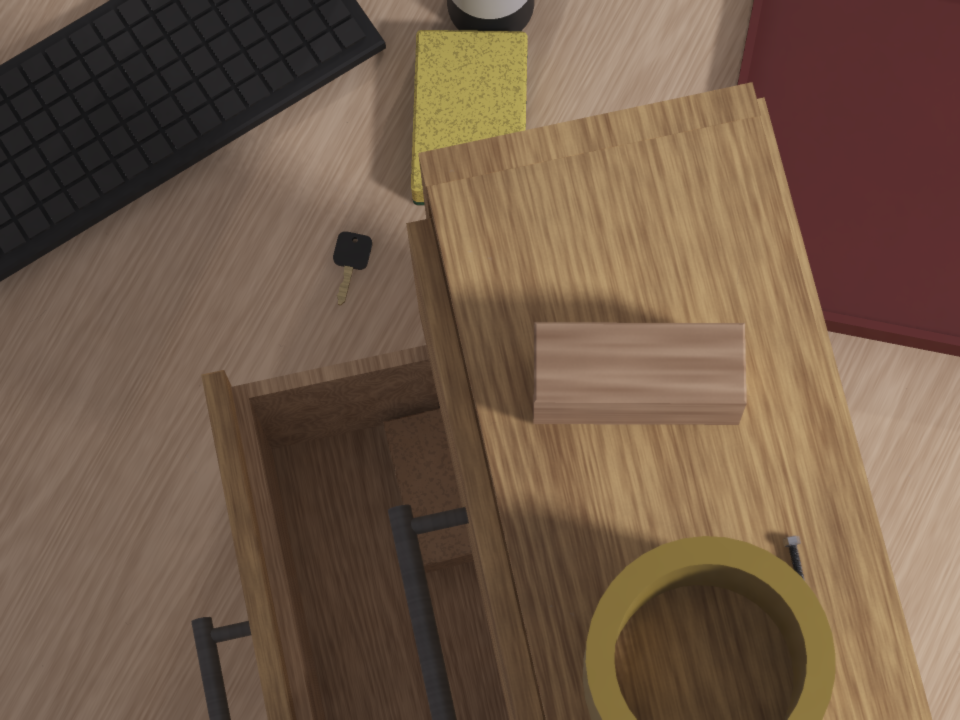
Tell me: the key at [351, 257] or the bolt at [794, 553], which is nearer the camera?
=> I'd say the bolt.
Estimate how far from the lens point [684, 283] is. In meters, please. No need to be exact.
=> Roughly 1.0 meters from the viewpoint.
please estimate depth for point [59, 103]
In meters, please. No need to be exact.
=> 1.6 meters or so.
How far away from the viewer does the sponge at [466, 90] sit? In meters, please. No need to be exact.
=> About 1.6 meters.
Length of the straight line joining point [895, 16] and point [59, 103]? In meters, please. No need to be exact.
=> It's about 0.6 meters.
